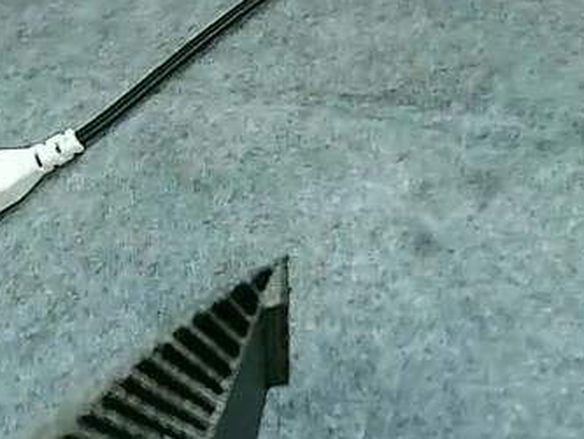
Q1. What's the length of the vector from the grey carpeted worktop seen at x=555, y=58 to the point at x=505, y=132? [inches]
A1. 1.1 inches

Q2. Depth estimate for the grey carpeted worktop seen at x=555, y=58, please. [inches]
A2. 8.6 inches

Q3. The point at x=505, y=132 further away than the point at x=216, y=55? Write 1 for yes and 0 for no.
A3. 0

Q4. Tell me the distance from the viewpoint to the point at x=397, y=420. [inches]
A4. 7.2 inches

